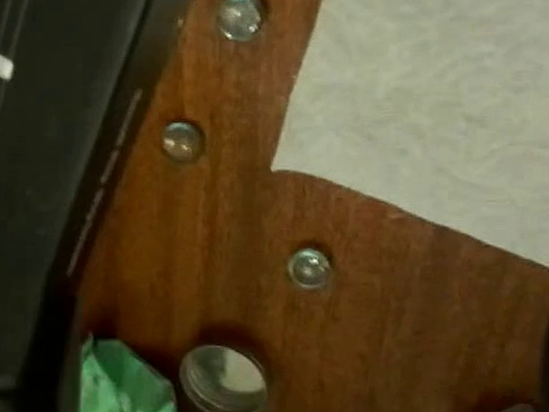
1. How far is the crumpled green wrapper at 129,399 from where the picture was taken? A rough figure will do. Answer in a sentence.
The scene depth at the crumpled green wrapper at 129,399 is 41 cm.
2. How far is the shallow round lid at 223,383 from where the picture was taken? A rough figure will do. Answer in a sentence.
The scene depth at the shallow round lid at 223,383 is 41 cm.
3. How far is the spot at 346,327 from where the picture was taken? A rough figure will do. Tell me briefly.
The scene depth at the spot at 346,327 is 39 cm.
4. How far is the spot at 126,303 from where the picture was taken? A rough figure will do. Tell me briefly.
The scene depth at the spot at 126,303 is 41 cm.
5. How far is the spot at 81,258 from where the picture was taken? A rough figure will do. Tell me briefly.
The scene depth at the spot at 81,258 is 38 cm.
